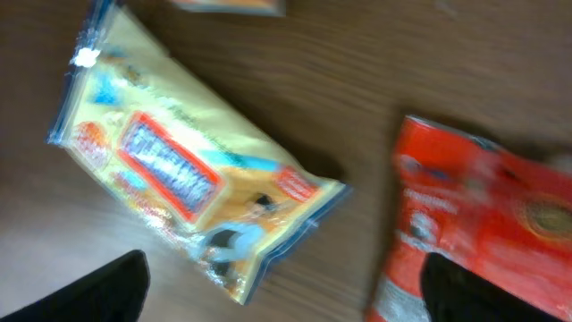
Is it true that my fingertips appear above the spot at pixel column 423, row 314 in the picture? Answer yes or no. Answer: Yes.
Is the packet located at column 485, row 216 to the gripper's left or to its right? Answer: Right.
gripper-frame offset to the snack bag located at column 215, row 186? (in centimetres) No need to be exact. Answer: 5 centimetres to the left; 3 centimetres down; 11 centimetres forward.
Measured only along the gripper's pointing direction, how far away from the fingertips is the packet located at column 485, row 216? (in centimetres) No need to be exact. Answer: 6 centimetres.
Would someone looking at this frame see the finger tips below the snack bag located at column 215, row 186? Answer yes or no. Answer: Yes.
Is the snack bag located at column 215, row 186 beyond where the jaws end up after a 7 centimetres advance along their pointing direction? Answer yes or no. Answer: Yes.
